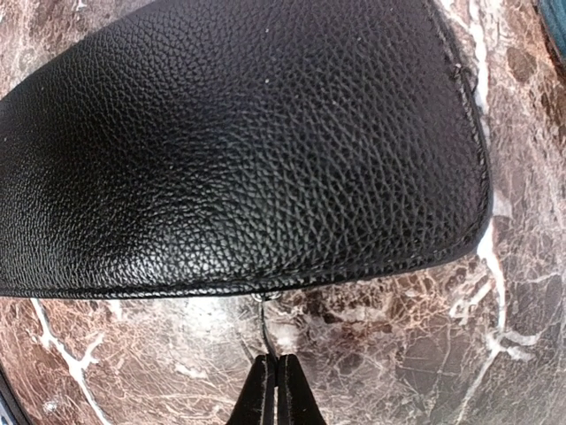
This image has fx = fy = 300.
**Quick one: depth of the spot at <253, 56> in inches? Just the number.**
4.0

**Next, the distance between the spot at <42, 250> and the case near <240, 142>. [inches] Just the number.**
4.4

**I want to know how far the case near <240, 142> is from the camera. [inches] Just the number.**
4.0

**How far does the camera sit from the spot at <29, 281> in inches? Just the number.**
4.8

